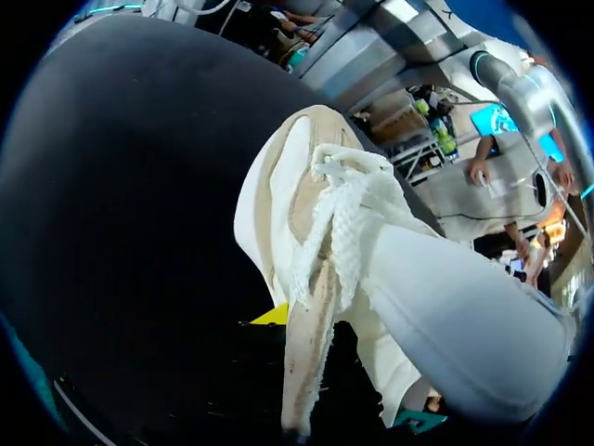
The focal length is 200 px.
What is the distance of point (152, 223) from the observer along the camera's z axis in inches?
6.10

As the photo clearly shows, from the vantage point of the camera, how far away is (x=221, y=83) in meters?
0.231

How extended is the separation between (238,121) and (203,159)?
3.21 inches

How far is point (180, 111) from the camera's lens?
18.9 centimetres

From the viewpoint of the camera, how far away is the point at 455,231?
629 millimetres

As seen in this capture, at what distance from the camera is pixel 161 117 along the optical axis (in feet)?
0.571

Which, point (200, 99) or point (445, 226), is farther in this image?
point (445, 226)

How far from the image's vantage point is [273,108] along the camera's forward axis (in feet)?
0.897

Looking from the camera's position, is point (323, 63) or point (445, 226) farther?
point (445, 226)

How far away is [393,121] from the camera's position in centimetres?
157.2

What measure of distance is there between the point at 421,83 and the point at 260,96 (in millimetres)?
587

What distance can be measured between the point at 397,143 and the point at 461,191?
1.459 metres

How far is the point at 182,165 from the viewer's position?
0.183 metres

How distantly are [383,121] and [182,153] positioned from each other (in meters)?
2.031

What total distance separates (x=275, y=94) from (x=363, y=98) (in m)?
0.514

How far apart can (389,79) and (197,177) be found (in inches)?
27.65

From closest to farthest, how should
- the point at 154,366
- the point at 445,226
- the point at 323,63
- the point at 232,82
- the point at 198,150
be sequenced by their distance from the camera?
the point at 154,366
the point at 198,150
the point at 232,82
the point at 323,63
the point at 445,226

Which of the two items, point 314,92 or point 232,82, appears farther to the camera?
point 314,92

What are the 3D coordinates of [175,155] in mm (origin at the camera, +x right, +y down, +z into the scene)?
(-133, -80, 180)

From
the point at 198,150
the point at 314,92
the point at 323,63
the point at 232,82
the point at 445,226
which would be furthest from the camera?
the point at 445,226

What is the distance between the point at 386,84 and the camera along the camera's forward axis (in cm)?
51.5

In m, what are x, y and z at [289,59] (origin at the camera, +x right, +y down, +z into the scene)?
(-0.030, -0.838, 0.717)

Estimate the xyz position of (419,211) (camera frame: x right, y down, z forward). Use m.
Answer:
(0.362, -0.047, 0.492)
